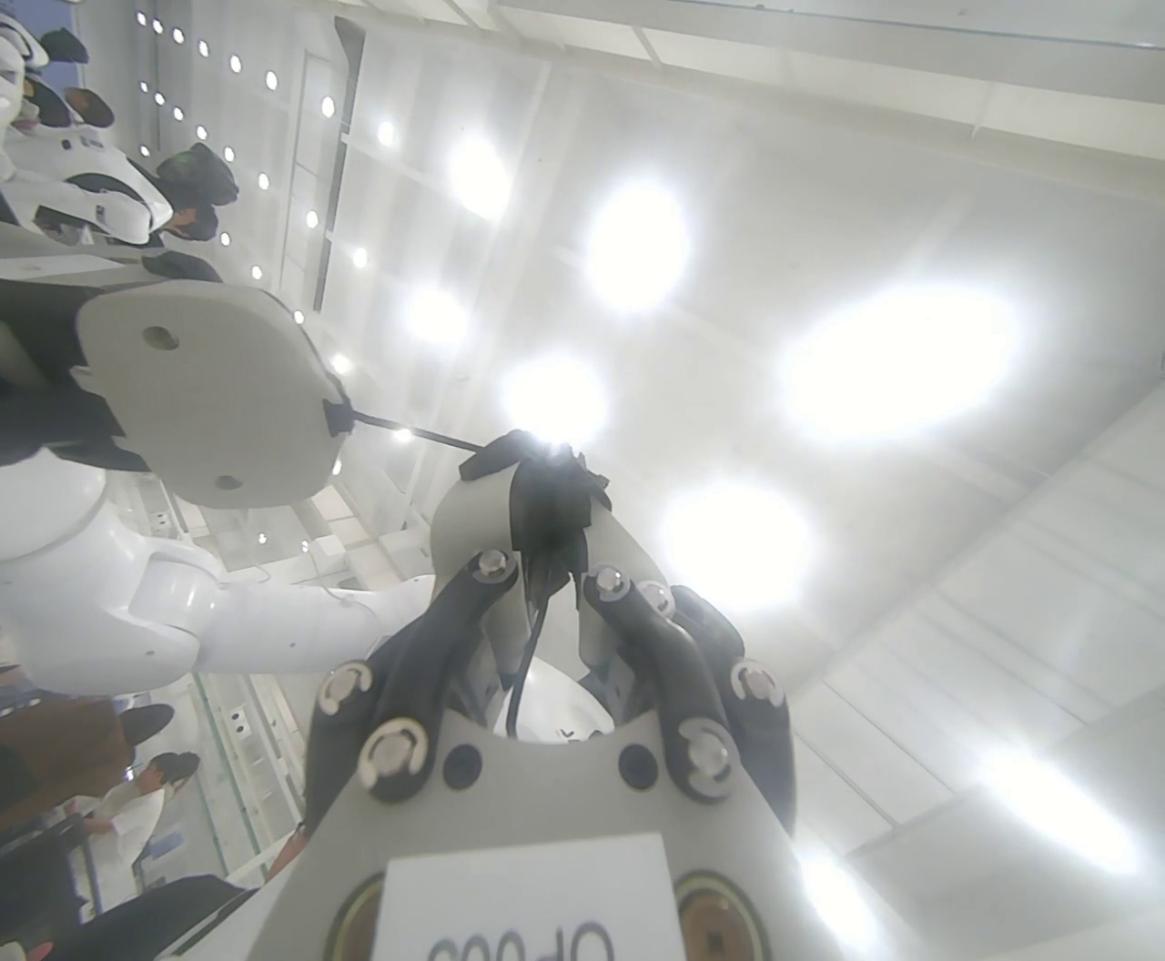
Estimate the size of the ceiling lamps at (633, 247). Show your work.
True span ~ 105.1 cm
Opposite edges: (601, 211), (672, 289)
Span in the image = sqrt((672 - 601)**2 + (289 - 211)**2) = 105 px
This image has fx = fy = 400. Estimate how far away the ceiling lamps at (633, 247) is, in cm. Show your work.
Depth = focal length * true span / span in the image = 400 * 105.1 / 105 = 400.4 cm
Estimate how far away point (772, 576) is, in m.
4.33
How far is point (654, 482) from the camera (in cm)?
444.8
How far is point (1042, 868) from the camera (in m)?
3.39
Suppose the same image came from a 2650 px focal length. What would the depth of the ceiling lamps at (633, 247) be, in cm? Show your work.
Depth = focal length * true span / span in the image = 2650 * 105.1 / 105 = 2652.5 cm
